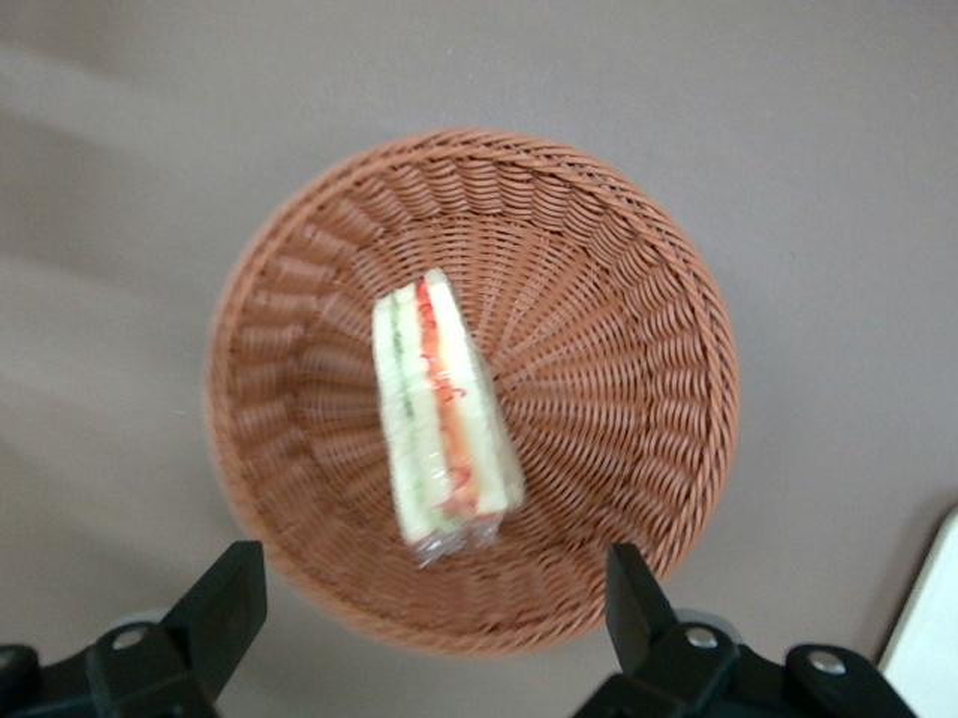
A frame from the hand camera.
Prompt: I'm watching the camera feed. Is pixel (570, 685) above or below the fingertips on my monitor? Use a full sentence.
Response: In the photo, pixel (570, 685) is below the fingertips.

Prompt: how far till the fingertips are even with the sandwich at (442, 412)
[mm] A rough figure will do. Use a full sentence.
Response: The forward offset of the sandwich at (442, 412) from the gripper's fingertips along the approach axis is 107 mm.

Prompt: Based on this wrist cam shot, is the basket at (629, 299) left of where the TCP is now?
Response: Nope.

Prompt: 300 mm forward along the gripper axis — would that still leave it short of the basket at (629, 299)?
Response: Nope.

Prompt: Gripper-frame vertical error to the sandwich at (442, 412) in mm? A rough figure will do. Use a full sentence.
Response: Aligning the fingers with the sandwich at (442, 412), as seen in the wrist camera, takes a vertical move of 14 mm up.

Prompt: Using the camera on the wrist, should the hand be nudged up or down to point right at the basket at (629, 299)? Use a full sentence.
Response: To line up on the basket at (629, 299), the camera view shows the gripper should go up.

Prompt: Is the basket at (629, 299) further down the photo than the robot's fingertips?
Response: Nope.

